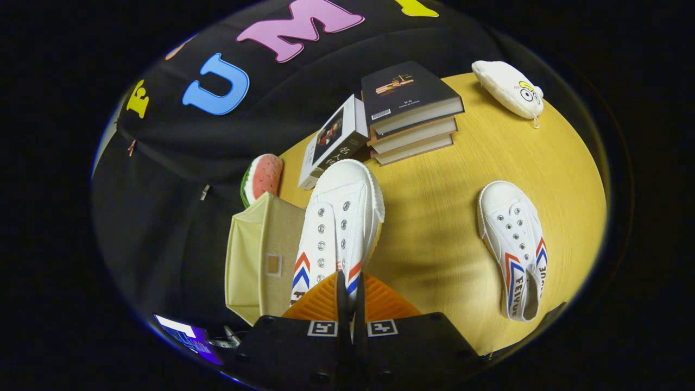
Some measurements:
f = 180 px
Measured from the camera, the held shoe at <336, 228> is 17 centimetres away.
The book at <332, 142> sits 37 centimetres from the camera.
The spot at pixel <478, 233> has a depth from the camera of 22 centimetres.
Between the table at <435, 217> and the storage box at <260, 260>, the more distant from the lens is the table.
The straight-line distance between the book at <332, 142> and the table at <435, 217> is 27 centimetres.
